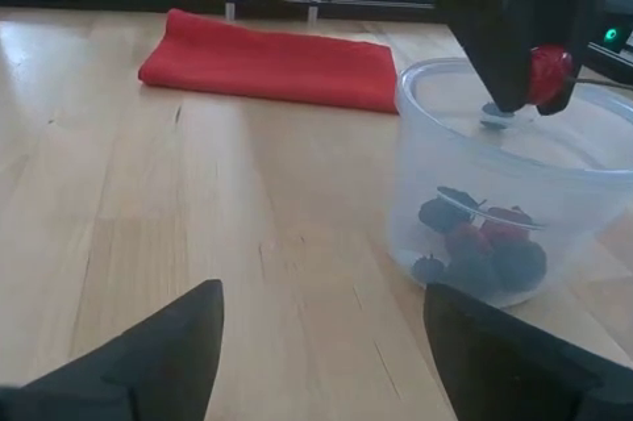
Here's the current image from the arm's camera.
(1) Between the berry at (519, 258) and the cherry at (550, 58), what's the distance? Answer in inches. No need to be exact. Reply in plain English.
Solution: Straight-line distance, the berry at (519, 258) to the cherry at (550, 58): 3 inches.
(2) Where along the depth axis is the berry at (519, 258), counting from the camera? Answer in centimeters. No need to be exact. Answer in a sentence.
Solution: Measured from the camera, the berry at (519, 258) is 18 centimeters away.
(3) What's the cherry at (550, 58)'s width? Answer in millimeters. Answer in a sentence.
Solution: For the cherry at (550, 58), the width is 15 millimeters.
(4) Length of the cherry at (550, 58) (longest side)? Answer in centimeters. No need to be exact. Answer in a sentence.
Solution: Along its longest axis, the cherry at (550, 58) measures 2 centimeters.
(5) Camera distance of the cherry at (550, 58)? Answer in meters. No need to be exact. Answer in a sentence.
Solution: In camera coordinates, the cherry at (550, 58) has a depth of 0.17 meters.
